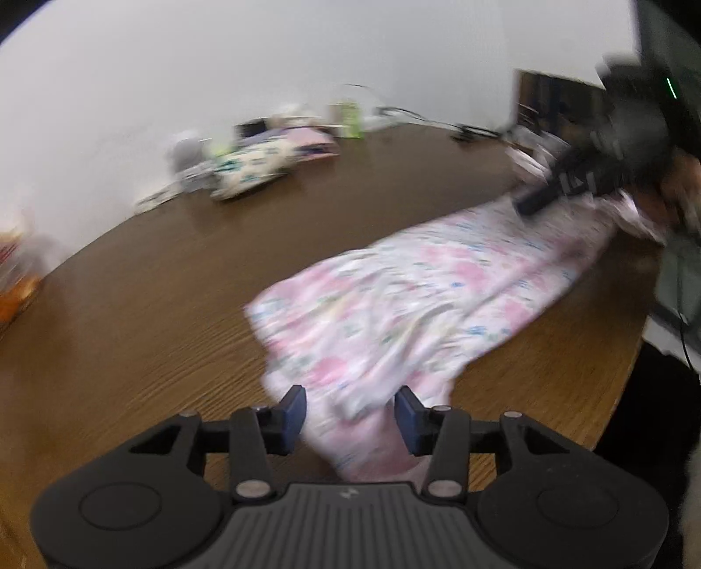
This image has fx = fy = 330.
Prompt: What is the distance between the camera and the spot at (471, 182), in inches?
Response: 16.4 inches.

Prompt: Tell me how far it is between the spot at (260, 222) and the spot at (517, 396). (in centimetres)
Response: 35.8 centimetres.

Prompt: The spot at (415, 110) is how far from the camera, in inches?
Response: 34.0 inches.

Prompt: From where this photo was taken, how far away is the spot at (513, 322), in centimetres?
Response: 21.9 centimetres.

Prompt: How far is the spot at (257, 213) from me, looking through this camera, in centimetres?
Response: 42.8 centimetres.

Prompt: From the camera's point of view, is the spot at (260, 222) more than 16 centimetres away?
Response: Yep.

